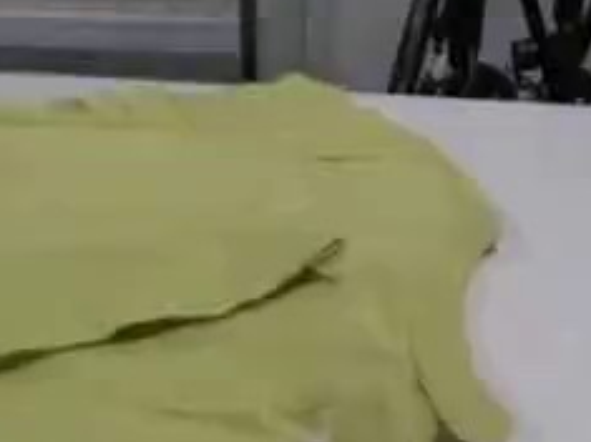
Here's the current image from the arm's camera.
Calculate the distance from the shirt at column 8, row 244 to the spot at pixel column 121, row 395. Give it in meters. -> 0.122 m.
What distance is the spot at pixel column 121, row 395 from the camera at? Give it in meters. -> 0.262 m.
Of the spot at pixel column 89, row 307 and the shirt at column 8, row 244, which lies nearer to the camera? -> The spot at pixel column 89, row 307.
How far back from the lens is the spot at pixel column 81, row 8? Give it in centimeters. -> 109.8 cm.
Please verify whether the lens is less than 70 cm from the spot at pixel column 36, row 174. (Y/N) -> Y.
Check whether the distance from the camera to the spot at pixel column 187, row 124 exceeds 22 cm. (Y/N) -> Y.
